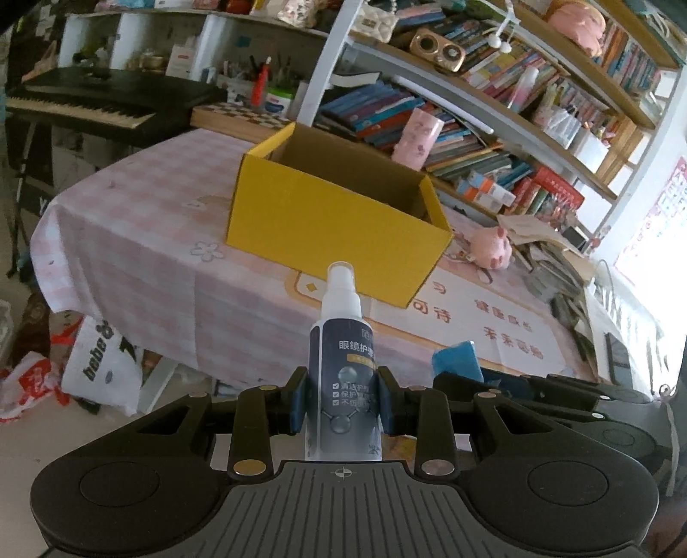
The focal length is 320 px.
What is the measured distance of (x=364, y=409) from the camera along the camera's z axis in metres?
0.124

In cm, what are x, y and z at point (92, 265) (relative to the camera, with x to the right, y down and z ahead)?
(-35.2, -4.2, 34.4)

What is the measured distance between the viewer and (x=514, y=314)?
0.523 m

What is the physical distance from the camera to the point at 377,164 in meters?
0.486

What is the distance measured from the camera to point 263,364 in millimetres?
393

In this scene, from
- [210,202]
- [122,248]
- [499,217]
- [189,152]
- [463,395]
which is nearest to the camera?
[463,395]

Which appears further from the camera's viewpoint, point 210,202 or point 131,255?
point 210,202

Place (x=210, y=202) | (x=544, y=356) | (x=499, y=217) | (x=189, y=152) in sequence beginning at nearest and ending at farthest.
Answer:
(x=210, y=202)
(x=544, y=356)
(x=189, y=152)
(x=499, y=217)

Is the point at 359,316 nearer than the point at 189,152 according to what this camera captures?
Yes

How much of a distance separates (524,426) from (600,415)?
0.107 m

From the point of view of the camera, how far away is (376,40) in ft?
1.987

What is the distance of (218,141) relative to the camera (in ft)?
1.956

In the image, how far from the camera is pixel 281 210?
1.075 ft

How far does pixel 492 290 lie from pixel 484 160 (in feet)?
1.591

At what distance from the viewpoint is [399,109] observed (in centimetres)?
77.0

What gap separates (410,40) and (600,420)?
884mm

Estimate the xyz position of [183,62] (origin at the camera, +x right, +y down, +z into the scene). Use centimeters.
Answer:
(-51.9, -74.8, 72.3)

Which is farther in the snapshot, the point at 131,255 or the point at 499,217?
the point at 499,217

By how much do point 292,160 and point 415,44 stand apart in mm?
486

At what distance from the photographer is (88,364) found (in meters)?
0.664

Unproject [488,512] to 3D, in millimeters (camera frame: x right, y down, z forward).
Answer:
(26, 39, 44)

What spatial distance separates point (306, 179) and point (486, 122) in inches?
32.19
